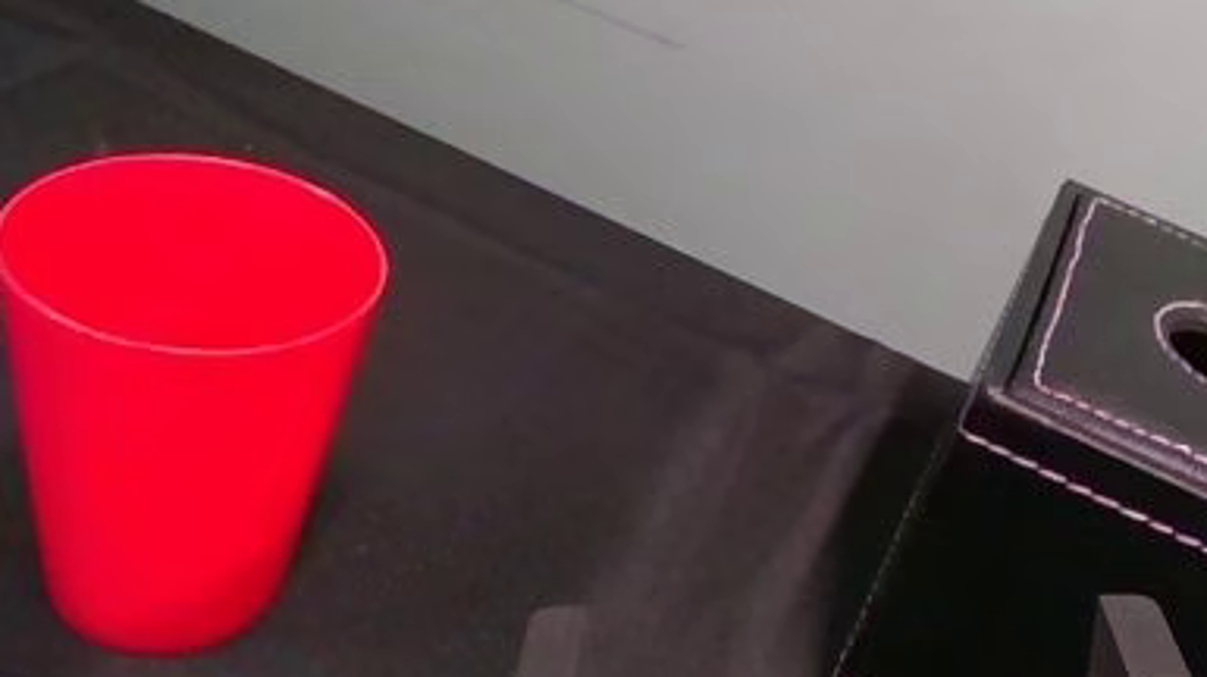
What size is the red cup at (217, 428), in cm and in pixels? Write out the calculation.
Real size ≈ 9.3 cm
Endpoints: (173, 153), (248, 620)
Size in pixels = √((248 − 173)² + (620 − 153)²) = 473 px
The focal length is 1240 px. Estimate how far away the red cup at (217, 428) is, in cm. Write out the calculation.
Distance from the camera = focal length × real size ÷ size in pixels = 1240 × 9.3 ÷ 473 = 24.4 cm
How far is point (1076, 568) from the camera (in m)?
0.237
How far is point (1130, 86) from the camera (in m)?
0.647
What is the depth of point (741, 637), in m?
0.290
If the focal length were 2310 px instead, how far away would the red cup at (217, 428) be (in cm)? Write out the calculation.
Distance from the camera = focal length × real size ÷ size in pixels = 2310 × 9.3 ÷ 473 = 45.4 cm
